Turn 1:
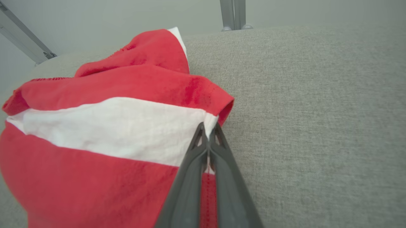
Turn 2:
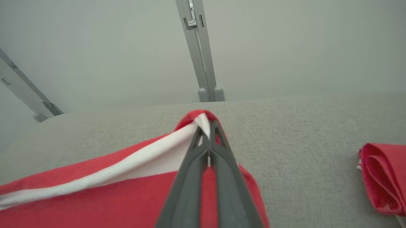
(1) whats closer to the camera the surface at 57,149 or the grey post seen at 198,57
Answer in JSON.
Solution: {"answer": "surface at 57,149"}
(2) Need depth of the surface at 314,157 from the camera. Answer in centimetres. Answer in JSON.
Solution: {"answer_cm": 21.1}
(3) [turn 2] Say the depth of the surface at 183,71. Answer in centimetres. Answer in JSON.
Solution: {"answer_cm": 62.3}
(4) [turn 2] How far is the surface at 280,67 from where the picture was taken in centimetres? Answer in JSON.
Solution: {"answer_cm": 53.9}
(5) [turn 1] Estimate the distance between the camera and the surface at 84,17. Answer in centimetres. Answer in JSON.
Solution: {"answer_cm": 61.3}
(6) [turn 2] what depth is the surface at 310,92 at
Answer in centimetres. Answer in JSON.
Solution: {"answer_cm": 57.6}
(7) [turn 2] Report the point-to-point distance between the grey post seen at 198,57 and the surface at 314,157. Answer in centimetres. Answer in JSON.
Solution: {"answer_cm": 48.1}
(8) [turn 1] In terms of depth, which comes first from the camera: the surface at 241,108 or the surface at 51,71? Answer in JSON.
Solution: {"answer": "surface at 241,108"}
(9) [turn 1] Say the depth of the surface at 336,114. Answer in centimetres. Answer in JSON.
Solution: {"answer_cm": 12.2}
